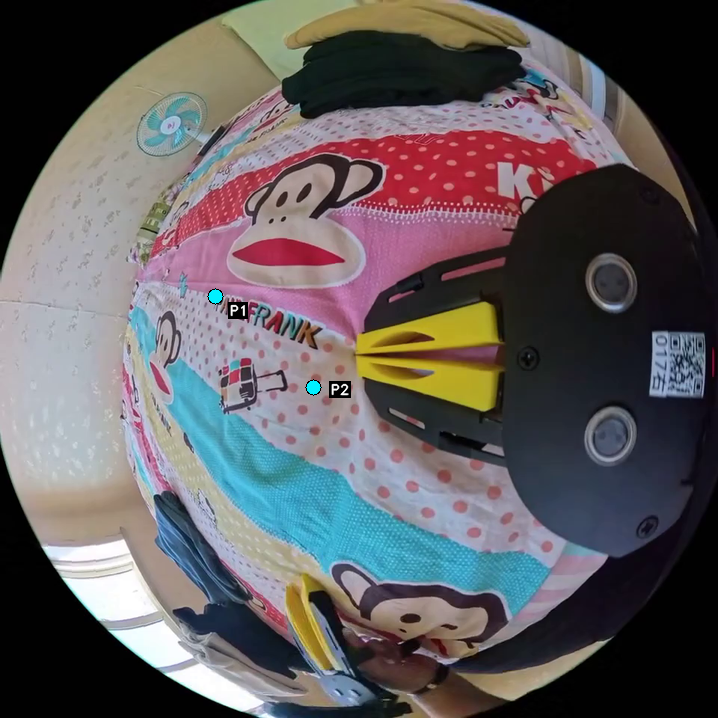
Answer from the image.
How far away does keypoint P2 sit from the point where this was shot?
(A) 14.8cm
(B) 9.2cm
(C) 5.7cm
A
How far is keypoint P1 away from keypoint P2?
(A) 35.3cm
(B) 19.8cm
B
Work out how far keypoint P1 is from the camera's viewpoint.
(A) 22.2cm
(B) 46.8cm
A
